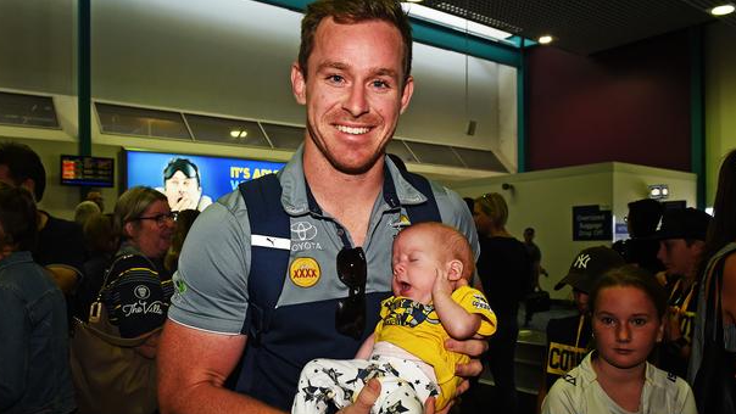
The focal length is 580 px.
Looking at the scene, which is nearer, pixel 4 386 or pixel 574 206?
pixel 4 386

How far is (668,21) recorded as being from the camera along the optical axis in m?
10.4

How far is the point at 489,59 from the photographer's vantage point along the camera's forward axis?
42.0ft

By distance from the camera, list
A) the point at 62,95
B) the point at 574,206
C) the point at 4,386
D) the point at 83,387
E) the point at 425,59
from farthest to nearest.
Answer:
the point at 425,59 → the point at 574,206 → the point at 62,95 → the point at 83,387 → the point at 4,386

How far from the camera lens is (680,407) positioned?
7.15 ft

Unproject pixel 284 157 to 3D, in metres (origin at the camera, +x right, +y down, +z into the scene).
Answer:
(-1.37, -0.81, 9.44)

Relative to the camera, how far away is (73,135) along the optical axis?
7663 millimetres

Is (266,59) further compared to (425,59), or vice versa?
(425,59)

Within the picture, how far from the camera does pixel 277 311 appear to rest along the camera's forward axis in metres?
1.38

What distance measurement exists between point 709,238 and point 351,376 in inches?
68.7

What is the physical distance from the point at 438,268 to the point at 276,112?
875 cm

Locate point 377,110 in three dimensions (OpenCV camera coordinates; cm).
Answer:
(2, -25, 149)

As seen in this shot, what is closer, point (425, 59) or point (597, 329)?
point (597, 329)

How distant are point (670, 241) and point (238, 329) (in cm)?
277

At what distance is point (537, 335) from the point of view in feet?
20.9

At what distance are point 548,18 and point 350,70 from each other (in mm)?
9473

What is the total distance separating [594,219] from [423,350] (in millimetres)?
8506

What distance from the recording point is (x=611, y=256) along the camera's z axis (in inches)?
123

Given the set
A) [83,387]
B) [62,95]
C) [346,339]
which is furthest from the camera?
[62,95]

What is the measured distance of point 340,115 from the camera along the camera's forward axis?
1473mm

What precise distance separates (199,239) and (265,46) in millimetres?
9131

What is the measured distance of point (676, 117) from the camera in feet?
36.2

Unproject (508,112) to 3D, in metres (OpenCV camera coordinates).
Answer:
(3.34, -2.25, 13.72)
